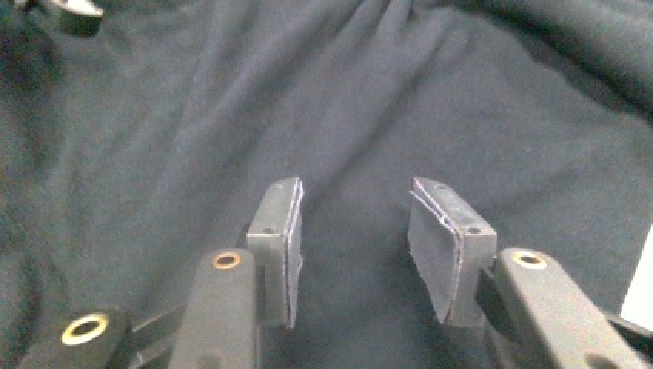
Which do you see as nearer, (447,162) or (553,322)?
(553,322)

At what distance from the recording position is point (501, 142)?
0.457 ft

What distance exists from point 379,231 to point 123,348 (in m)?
0.086

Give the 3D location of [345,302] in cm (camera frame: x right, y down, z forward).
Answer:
(0.7, 4.3, 12.1)

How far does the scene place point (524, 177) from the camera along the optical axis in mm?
131

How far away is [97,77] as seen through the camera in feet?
0.555

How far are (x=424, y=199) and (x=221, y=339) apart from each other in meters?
0.063

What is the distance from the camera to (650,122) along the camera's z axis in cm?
13.8

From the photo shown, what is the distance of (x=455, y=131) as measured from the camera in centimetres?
14.4

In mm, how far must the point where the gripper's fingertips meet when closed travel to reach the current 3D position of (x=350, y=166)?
31

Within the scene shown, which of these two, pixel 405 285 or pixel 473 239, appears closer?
pixel 473 239

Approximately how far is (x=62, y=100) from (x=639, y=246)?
0.254m

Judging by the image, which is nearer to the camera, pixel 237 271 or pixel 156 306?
pixel 237 271

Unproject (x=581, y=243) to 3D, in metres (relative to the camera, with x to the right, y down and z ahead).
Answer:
(0.094, 0.022, 0.122)

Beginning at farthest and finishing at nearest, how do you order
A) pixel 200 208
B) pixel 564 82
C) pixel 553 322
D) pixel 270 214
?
1. pixel 564 82
2. pixel 200 208
3. pixel 270 214
4. pixel 553 322

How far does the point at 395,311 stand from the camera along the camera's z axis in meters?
0.119

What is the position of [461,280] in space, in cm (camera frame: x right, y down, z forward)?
(3.0, 2.1, 7.3)

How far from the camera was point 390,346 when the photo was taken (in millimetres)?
116

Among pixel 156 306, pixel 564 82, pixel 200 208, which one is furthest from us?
pixel 564 82

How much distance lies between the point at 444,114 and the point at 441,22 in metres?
0.052

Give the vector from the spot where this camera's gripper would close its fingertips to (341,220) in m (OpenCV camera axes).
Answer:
(-0.003, 0.008, 0.016)

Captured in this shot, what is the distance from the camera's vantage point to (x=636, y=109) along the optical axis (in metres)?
0.142

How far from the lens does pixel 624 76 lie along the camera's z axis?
0.143 meters

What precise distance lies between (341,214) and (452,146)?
56mm

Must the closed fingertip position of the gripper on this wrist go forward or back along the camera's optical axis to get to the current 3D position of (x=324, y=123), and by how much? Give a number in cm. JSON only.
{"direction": "forward", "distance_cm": 3.6}

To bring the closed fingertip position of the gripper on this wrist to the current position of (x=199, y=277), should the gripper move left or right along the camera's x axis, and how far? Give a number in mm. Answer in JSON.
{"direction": "left", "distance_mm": 32}

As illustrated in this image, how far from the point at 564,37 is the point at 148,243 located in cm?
20.3
